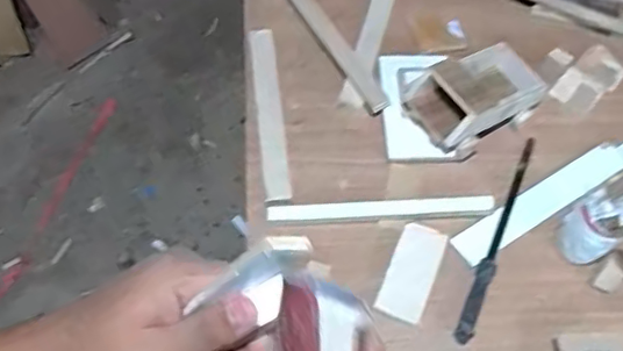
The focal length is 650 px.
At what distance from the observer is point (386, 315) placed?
2.437 ft

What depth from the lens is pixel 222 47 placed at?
1.82m

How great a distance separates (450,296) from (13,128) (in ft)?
4.35

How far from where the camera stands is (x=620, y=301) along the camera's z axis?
30.11 inches

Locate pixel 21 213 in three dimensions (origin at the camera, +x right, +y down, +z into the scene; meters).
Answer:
(-0.698, 0.091, 1.556)

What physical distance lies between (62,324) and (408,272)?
49.8cm

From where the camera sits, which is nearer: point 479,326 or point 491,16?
point 479,326

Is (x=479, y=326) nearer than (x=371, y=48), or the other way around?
(x=479, y=326)

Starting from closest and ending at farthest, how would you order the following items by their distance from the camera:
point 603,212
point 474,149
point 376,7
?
point 603,212 < point 474,149 < point 376,7

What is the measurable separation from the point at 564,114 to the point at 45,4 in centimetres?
133.1

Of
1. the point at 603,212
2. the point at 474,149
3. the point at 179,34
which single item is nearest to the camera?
the point at 603,212

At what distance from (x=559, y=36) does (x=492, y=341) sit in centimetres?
48.7

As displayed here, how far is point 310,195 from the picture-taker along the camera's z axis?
2.665 feet

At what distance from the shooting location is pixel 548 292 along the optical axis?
0.77 meters

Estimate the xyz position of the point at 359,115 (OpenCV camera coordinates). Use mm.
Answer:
(65, -81, 877)

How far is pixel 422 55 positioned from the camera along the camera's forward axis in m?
0.91

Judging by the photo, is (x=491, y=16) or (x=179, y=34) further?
(x=179, y=34)

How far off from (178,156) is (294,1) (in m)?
0.77

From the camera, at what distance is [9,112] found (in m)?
1.68

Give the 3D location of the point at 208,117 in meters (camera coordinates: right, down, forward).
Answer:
(-0.267, -0.149, 1.681)

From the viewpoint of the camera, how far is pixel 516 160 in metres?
0.85

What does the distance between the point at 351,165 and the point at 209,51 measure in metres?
1.06

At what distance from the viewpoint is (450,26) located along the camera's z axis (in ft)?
3.12
